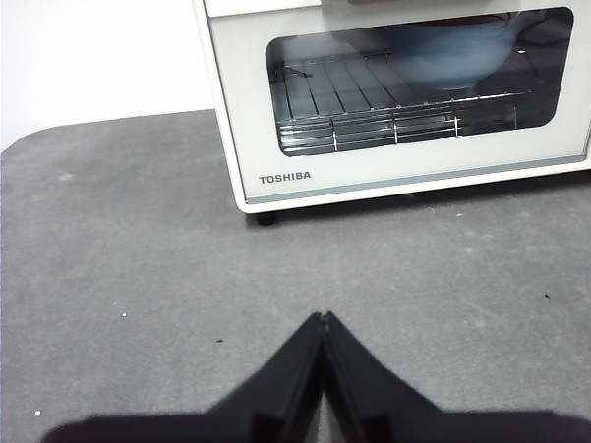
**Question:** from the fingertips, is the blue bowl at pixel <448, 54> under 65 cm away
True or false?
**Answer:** True

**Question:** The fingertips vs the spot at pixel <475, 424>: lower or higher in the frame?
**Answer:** Higher

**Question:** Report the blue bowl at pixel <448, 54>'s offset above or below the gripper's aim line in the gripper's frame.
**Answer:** Up by 8.1 cm

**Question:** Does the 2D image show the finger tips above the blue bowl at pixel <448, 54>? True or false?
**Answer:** False

